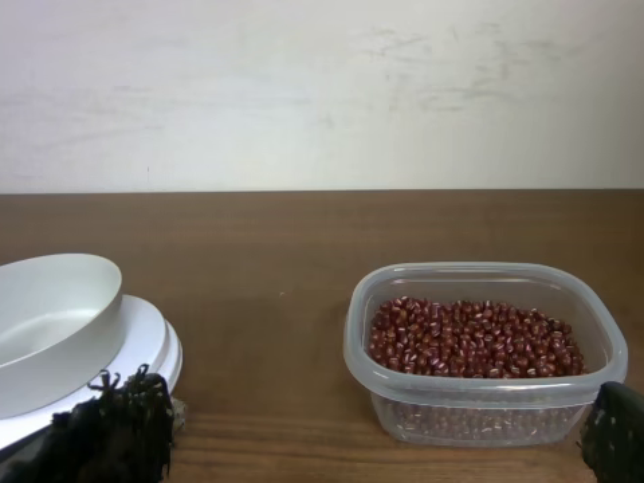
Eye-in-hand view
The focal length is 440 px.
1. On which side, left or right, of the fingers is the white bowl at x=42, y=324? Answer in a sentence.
With respect to the fingers, the white bowl at x=42, y=324 is located on the left.
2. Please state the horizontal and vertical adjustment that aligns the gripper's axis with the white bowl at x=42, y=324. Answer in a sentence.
The in-plane displacement from the gripper axis to the white bowl at x=42, y=324 amounts to 25.3 cm to the left and 11.6 cm down.
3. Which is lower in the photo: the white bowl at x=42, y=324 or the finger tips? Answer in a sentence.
The finger tips are lower in the photo.
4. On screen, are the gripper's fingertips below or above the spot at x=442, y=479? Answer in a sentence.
The gripper's fingertips appear above the spot at x=442, y=479 in the frame.
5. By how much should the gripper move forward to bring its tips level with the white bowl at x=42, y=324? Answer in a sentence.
To be level with the white bowl at x=42, y=324, the gripper must still advance 18.9 cm.
